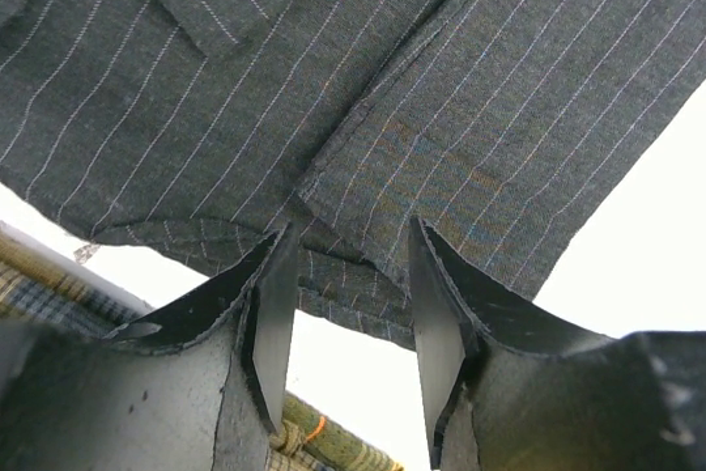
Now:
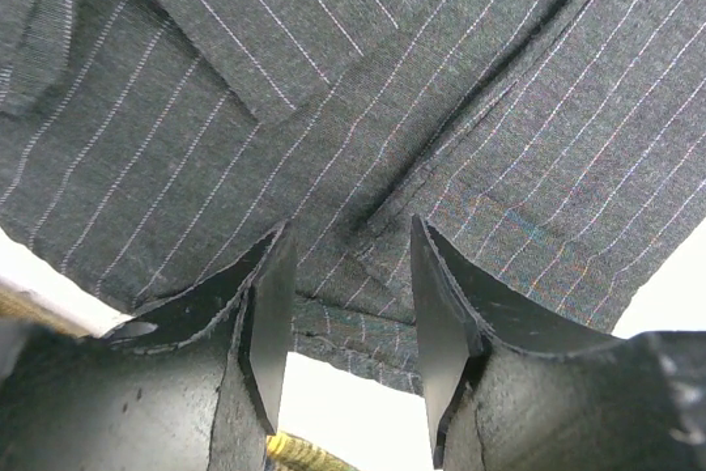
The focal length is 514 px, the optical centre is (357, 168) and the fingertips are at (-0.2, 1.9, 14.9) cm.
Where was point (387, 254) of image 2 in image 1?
[330, 191]
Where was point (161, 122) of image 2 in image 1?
[117, 58]
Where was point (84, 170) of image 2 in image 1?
[44, 100]
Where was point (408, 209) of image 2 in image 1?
[349, 146]
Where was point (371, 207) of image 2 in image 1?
[316, 145]
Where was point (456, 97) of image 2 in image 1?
[393, 39]
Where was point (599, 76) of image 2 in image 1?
[525, 20]
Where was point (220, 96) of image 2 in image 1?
[170, 32]
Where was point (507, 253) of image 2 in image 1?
[447, 194]
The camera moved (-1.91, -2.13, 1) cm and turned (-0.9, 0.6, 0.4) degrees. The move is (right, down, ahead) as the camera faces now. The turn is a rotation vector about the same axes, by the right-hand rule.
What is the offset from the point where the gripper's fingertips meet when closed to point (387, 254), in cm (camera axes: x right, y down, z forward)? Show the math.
In image 1: (330, 191)
Lens distortion: small
With the camera's turn undone = (330, 191) rotated by (0.9, -0.6, -0.4) degrees = (325, 183)
Disparity in y = 183 - 254 = -71 px
Pixels from centre = 183 - 168 = 15 px
Depth = (focal length × move down - pixels from centre × move ahead) / disparity = (514 × (-2.13) - 15 × 1) / (-71) = (-1094.82 - 15) / (-71) = -1109.82 / (-71) = 15.6 cm
Right of the camera = (x - centre x) × depth / focal length = (387 - 357) × 15.6 / 514 = 0.9 cm
Down from the camera = (y - centre y) × depth / focal length = (254 - 168) × 15.6 / 514 = 2.6 cm
From the fingertips = (right, down, depth) - fingertips = (0.9, 2.6, 15.6) - (-0.2, 1.9, 14.9) = (1.1, 0.7, 0.7) cm
Between the fingers? yes
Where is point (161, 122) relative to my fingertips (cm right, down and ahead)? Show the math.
In image 1: (117, 58)
Lens distortion: small
With the camera's turn undone = (117, 58) rotated by (0.9, -0.6, -0.4) degrees = (109, 51)
Disparity in y = 51 - 122 = -71 px
Pixels from centre = 51 - 168 = -117 px
Depth = (focal length × move down - pixels from centre × move ahead) / disparity = (514 × (-2.13) - (-117) × 1) / (-71) = (-1094.82 - (-117)) / (-71) = -977.82 / (-71) = 13.8 cm
Right of the camera = (x - centre x) × depth / focal length = (161 - 357) × 13.8 / 514 = -5.3 cm
Down from the camera = (y - centre y) × depth / focal length = (122 - 168) × 13.8 / 514 = -1.2 cm
From the fingertips = (right, down, depth) - fingertips = (-5.3, -1.2, 13.8) - (-0.2, 1.9, 14.9) = (-5.1, -3.1, -1.1) cm
Between the fingers? no
